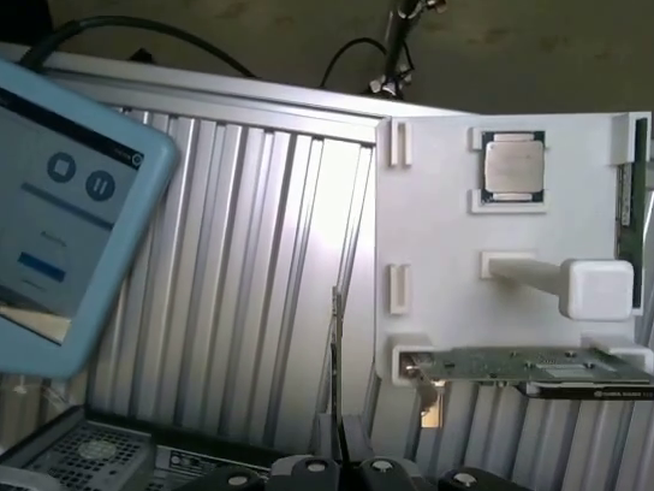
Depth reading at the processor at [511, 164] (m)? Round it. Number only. 0.36
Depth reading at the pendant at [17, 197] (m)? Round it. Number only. 0.36
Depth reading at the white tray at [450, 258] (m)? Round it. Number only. 0.37
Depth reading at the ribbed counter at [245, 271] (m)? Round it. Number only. 0.39
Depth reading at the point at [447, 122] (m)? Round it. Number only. 0.37
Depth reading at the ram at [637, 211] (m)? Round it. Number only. 0.34
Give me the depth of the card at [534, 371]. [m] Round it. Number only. 0.32
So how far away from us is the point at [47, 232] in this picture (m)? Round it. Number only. 0.36
